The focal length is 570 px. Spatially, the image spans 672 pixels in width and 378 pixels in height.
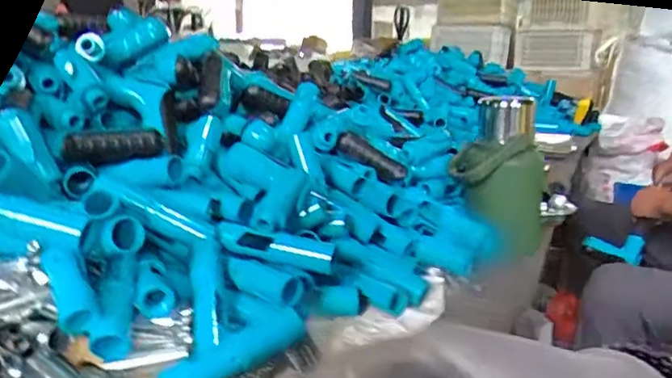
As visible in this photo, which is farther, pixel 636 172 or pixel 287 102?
pixel 636 172

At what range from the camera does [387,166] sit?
76.9 centimetres

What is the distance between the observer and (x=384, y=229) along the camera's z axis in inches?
26.35

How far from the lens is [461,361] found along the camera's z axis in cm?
20.4

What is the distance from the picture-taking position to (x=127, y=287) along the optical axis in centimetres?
48.4

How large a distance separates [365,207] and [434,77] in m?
0.840

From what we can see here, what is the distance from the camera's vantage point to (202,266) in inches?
20.94

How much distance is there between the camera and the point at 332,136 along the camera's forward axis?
74.5 centimetres

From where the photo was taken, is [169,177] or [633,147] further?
[633,147]

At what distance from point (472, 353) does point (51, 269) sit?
364 millimetres

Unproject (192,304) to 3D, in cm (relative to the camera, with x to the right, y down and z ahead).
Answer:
(-12.9, 10.4, 51.6)

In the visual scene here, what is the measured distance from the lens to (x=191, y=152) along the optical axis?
66.2 centimetres

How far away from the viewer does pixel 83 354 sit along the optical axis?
449 mm

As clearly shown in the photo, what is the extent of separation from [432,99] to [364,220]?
2.570 ft

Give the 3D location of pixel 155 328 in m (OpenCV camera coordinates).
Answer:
(-0.153, 0.118, 0.485)

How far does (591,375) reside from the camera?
22.5 cm

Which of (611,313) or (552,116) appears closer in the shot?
(611,313)

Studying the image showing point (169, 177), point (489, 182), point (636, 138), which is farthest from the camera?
point (636, 138)

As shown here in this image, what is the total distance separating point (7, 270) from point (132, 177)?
5.50 inches

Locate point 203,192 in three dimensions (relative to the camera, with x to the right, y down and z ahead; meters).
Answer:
(-0.142, 0.004, 0.616)

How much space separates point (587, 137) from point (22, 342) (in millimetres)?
1644

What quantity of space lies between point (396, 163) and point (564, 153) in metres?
0.782

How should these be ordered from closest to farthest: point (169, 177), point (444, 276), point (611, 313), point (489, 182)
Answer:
point (169, 177) → point (444, 276) → point (489, 182) → point (611, 313)
